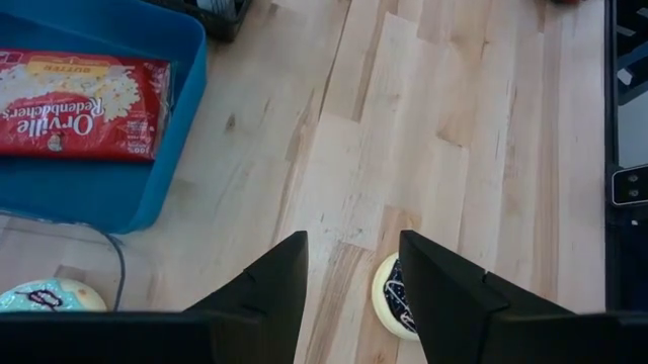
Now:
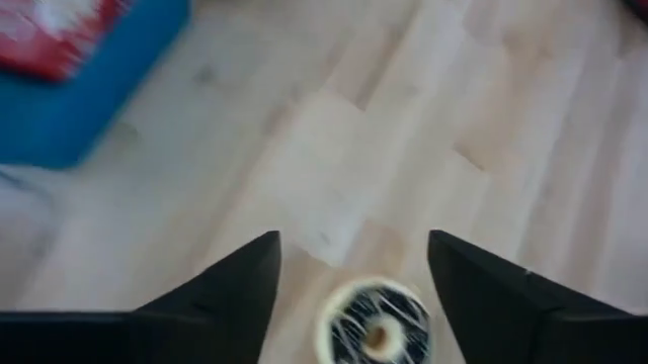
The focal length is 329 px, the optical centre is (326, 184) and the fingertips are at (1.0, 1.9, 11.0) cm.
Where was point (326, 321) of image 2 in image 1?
[381, 289]
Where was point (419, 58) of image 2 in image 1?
[392, 70]
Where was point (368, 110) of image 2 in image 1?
[362, 122]
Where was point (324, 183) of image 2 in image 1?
[346, 187]
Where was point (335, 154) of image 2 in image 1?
[348, 162]
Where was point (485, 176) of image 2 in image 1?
[464, 151]
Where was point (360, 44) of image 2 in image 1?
[344, 70]
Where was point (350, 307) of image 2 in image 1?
[393, 277]
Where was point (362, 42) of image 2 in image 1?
[345, 68]
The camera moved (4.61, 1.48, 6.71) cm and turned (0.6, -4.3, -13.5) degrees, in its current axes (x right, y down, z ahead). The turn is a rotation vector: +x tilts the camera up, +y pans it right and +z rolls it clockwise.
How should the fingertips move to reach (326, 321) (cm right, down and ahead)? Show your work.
Match in image 1: (381, 289)
Lens distortion: small
Without the rotation = (381, 289) rotated by (-0.6, 4.3, 13.5) degrees = (380, 307)
Parallax in x = 380 - 326 = 54 px
Pixels from centre = 380 - 326 = 54 px
Depth = (focal length * move right - pixels from centre * move ahead) / parallax = (329 * 4.61 - 54 * 6.71) / 54 = (1516.69 - 362.34) / 54 = 1154.35 / 54 = 21.4 cm
Right of the camera = (x - centre x) * depth / focal length = (326 - 326) * 21.4 / 329 = 0.0 cm
Down from the camera = (y - centre y) * depth / focal length = (321 - 184) * 21.4 / 329 = 8.9 cm
Offset = (right, down, depth) - fingertips = (0.0, 8.9, 21.4) - (1.0, 1.9, 11.0) = (-1.0, 7.0, 10.4) cm
Would the fingertips close on that exact spot? no
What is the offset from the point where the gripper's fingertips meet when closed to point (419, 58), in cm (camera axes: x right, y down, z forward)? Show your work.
Match in image 1: (392, 70)
Lens distortion: small
Without the rotation = (392, 70) rotated by (-0.6, 4.3, 13.5) degrees = (443, 93)
Parallax in y = 93 - 58 = 35 px
Pixels from centre = 93 - 184 = -91 px
Depth = (focal length * move down - pixels from centre * move ahead) / parallax = (329 * 1.48 - (-91) * 6.71) / 35 = (486.92 - (-610.61)) / 35 = 1097.53 / 35 = 31.4 cm
Right of the camera ≈ 8.9 cm
Down from the camera ≈ -12.2 cm
Offset = (right, down, depth) - fingertips = (8.9, -12.2, 31.4) - (1.0, 1.9, 11.0) = (7.9, -14.1, 20.4) cm
Would the fingertips close on that exact spot? no
